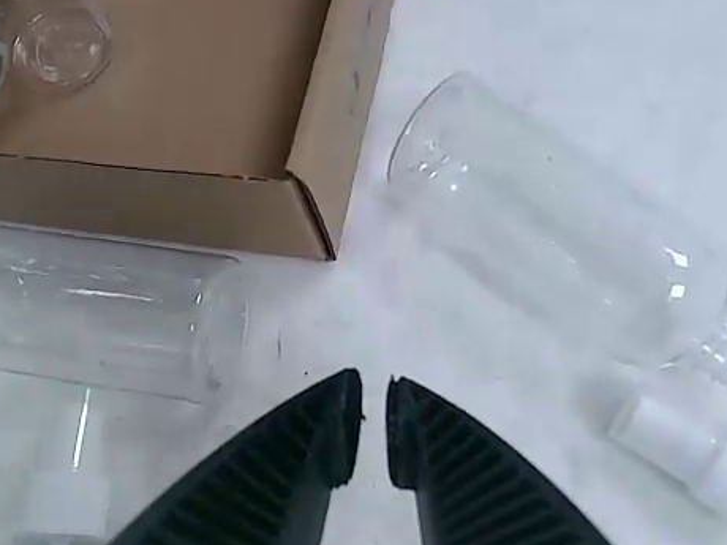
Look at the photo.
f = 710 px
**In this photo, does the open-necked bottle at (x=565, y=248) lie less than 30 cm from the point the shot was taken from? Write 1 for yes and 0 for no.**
1

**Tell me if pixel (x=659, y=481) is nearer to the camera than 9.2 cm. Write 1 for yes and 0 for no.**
0

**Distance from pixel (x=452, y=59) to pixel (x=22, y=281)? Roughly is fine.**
16 cm

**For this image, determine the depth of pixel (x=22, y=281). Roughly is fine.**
24 cm

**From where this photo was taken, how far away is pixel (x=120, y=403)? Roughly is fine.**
22 cm

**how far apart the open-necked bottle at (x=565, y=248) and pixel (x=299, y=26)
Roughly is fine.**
13 cm

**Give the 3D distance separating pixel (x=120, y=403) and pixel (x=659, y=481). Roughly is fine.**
16 cm

